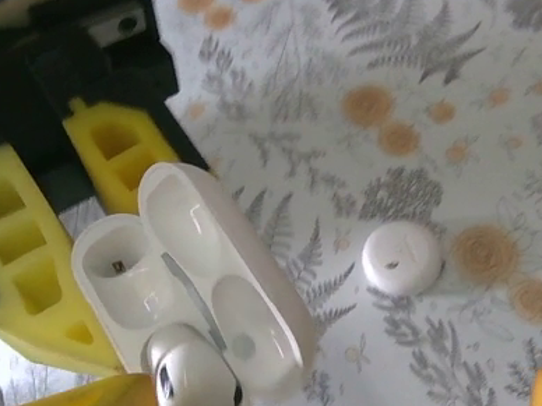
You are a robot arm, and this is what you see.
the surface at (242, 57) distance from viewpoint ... 47.3 cm.
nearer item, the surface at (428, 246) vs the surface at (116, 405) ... The surface at (116, 405).
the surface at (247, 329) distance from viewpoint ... 12.1 cm.
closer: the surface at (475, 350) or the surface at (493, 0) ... The surface at (475, 350).
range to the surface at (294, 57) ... 45.8 cm.
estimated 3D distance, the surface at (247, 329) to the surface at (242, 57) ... 38.4 cm.
